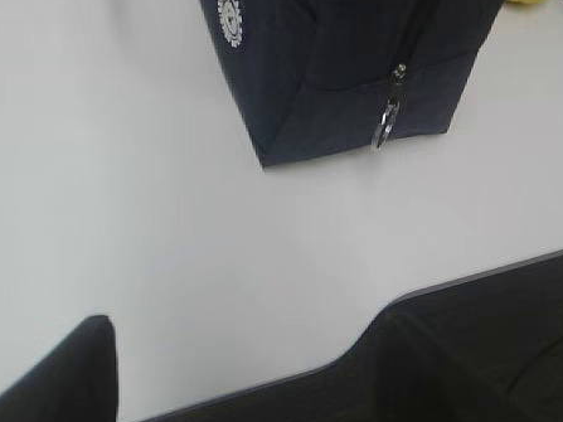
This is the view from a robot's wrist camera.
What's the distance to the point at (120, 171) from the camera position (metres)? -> around 0.353 m
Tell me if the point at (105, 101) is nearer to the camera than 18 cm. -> no
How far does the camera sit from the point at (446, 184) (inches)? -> around 14.9 in
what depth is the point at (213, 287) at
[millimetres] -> around 332 mm
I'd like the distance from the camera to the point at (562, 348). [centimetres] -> around 112.1 cm
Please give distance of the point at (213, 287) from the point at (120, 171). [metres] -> around 0.088 m
